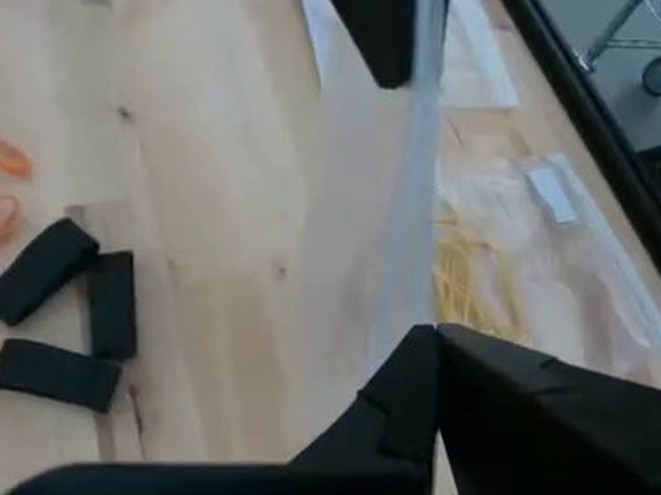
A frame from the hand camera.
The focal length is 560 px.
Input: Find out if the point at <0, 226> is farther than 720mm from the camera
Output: No.
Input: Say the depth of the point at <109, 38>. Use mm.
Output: 362mm.
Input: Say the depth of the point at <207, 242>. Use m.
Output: 0.310m.
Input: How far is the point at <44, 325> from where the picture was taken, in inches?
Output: 10.7in.
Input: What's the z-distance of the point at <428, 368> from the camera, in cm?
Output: 8.3cm.
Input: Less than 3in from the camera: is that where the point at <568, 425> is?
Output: Yes.
